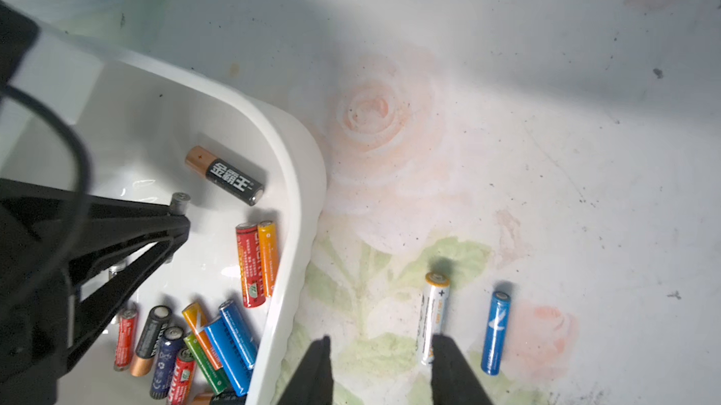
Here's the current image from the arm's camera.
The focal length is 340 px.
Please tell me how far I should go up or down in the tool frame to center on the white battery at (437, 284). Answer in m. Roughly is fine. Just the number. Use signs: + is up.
-0.06

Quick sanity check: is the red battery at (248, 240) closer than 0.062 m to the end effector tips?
no

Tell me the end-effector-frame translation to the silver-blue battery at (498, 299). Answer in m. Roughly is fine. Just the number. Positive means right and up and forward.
0.07, -0.06, 0.07

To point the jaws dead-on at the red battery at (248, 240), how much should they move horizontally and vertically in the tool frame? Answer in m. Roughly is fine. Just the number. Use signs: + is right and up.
-0.08, -0.05

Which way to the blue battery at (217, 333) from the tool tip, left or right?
left

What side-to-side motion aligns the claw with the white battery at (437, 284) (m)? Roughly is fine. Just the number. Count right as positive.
0.04

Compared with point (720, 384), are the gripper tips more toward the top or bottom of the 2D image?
top

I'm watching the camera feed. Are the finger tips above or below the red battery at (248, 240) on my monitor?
below

